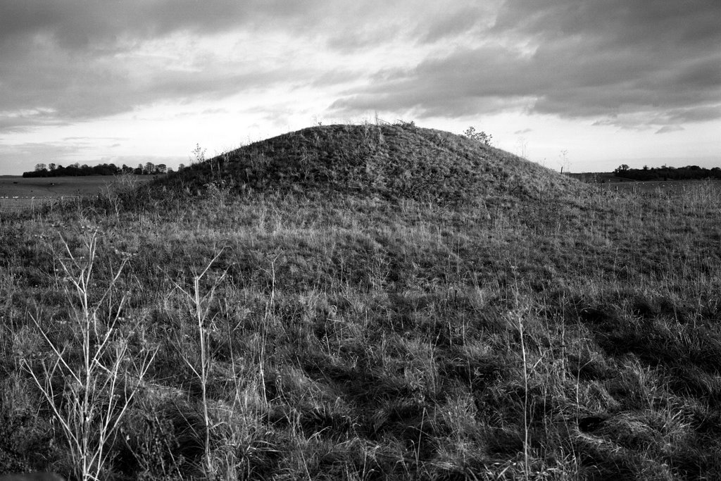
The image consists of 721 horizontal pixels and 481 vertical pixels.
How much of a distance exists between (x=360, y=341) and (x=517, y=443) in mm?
2269

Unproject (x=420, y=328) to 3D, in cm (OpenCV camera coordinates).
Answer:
(75, 109, 588)

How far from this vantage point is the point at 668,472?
3061 mm

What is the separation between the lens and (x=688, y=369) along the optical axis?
4547 mm

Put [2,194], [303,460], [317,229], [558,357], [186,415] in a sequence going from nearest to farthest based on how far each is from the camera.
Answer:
[303,460] → [186,415] → [558,357] → [317,229] → [2,194]

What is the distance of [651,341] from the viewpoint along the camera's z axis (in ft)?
17.0

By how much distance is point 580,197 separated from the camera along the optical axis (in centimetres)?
1736

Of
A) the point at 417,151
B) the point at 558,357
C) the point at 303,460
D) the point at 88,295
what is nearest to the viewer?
the point at 303,460

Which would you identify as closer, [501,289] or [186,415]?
[186,415]

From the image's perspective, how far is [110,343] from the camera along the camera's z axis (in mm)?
5051

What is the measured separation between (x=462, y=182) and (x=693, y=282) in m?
10.8

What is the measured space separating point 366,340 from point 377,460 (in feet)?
6.82

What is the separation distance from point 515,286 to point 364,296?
278cm

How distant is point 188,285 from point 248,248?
9.69 feet

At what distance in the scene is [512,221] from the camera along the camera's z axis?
542 inches

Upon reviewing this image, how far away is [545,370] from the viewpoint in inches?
175

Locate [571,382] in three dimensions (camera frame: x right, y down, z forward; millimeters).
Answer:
(1867, 1260, 4199)

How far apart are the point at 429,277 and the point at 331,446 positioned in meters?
5.59

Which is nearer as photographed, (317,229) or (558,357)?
(558,357)

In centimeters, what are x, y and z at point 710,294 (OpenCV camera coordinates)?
(470, 73, 637)

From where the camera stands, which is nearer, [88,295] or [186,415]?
[186,415]

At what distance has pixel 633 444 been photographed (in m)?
3.46

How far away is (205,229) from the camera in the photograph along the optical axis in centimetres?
1224
